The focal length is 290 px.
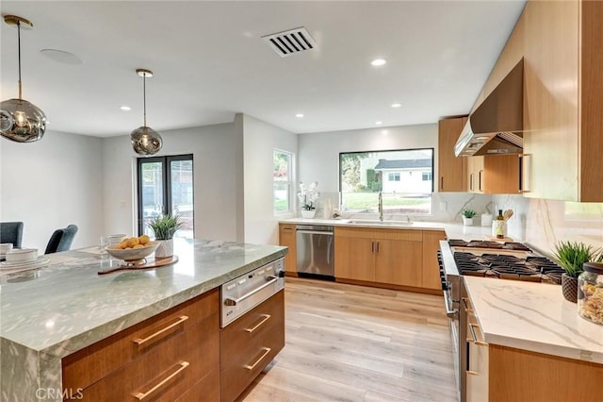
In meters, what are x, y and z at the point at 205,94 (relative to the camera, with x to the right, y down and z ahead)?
(-1.01, -1.11, 3.04)

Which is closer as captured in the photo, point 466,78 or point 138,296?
point 138,296

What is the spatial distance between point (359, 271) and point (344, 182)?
1589 millimetres

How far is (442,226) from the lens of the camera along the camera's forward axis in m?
3.86

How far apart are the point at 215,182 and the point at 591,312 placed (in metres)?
4.34

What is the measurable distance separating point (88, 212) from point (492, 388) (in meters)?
6.28

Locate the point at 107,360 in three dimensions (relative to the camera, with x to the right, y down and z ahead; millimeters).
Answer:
(-705, 582, 1053)

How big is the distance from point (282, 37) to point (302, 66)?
470 millimetres

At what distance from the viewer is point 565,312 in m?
1.17

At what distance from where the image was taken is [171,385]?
1.32m

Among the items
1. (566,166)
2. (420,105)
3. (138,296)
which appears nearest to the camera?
(566,166)

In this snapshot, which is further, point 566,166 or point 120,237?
point 120,237

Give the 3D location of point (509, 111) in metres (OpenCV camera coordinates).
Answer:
(1.12, -0.48, 1.56)

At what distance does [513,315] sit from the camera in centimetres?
115

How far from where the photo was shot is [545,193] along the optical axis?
1260 mm

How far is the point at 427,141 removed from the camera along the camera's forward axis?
4.32 m

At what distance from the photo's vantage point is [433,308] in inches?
131

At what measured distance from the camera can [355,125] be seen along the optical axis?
450 cm

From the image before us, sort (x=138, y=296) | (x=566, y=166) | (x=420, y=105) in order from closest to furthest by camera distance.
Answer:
(x=566, y=166) → (x=138, y=296) → (x=420, y=105)

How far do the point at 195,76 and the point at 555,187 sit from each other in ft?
8.59

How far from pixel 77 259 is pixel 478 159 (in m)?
3.47

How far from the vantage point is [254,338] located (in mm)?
1939

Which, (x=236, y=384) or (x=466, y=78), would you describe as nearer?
(x=236, y=384)
